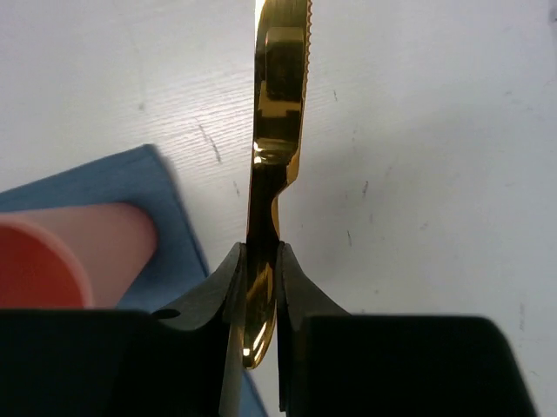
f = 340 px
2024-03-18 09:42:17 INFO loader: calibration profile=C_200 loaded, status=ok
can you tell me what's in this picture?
a black gripper is holding a gold knife above a pale marked surface, with a pink cup-like object on a blue mat at the left.

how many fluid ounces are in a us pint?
16 fluid ounces

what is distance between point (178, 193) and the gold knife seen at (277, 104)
17.6 centimetres.

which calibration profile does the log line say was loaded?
the calibration profile loaded was C_200.

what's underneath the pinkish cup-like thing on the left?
the pinkish cup-like thing is on a blue mat.

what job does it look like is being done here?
moving a knife, maybe setting a table

